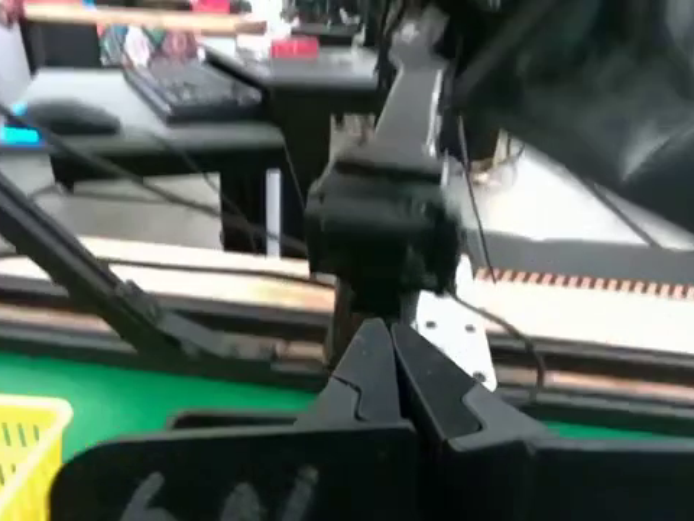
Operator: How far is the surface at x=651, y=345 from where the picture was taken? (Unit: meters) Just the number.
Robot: 0.357
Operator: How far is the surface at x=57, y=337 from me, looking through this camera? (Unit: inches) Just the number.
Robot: 12.3
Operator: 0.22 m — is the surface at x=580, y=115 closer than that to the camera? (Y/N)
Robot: Y
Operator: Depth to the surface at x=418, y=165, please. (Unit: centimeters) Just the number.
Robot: 25.6
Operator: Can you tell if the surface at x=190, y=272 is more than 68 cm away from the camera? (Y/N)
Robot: N
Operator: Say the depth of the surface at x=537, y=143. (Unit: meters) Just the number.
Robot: 0.138
